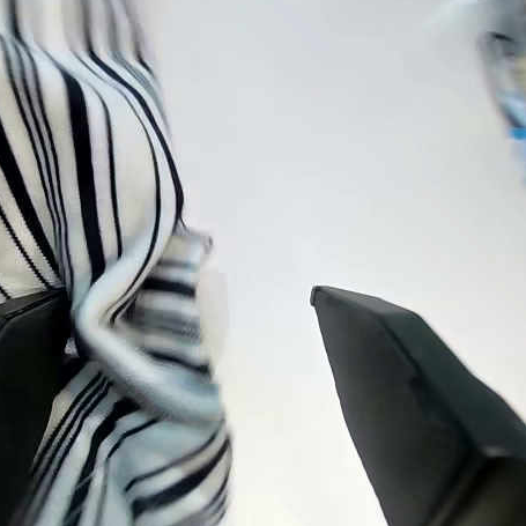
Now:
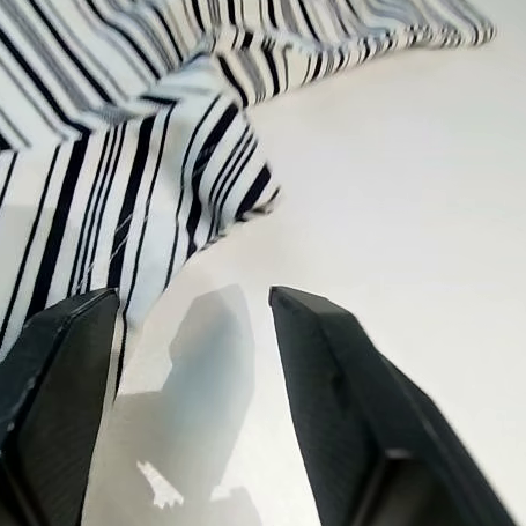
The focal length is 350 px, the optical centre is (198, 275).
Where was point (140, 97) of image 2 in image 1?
moved
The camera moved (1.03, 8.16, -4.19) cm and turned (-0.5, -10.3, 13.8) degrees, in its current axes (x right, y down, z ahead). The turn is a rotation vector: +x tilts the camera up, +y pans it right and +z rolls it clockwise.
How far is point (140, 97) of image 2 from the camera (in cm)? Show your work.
Match in image 1: it moved, so can't triangulate
Depth ~ 14.0 cm
